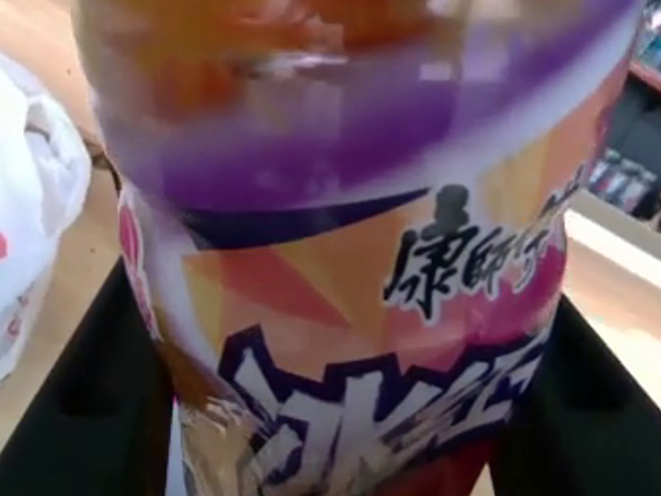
Depth of the bottle seen at (355, 187) from the viewer?
Options: 6.2 centimeters | 3.6 centimeters
6.2 centimeters
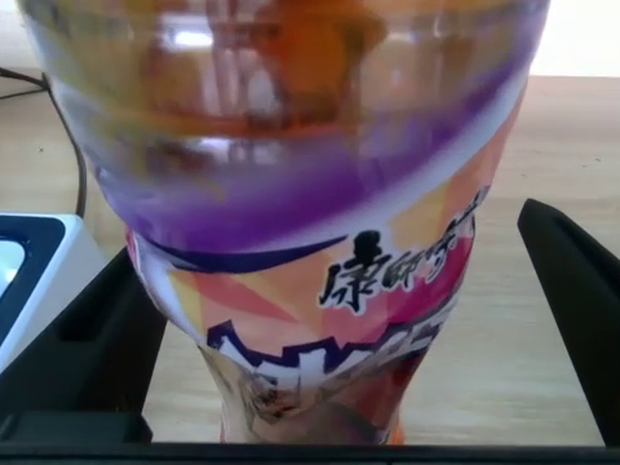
Depth of the point at (153, 407) from the viewer?
Options: 19.1 centimeters | 37.7 centimeters
19.1 centimeters
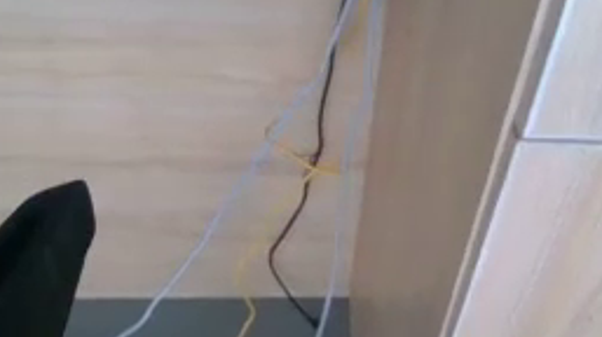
Depth of the point at (455, 106) from the viewer?
Options: 56.5 centimeters | 12.1 centimeters | 26.1 centimeters | 5.6 centimeters
56.5 centimeters
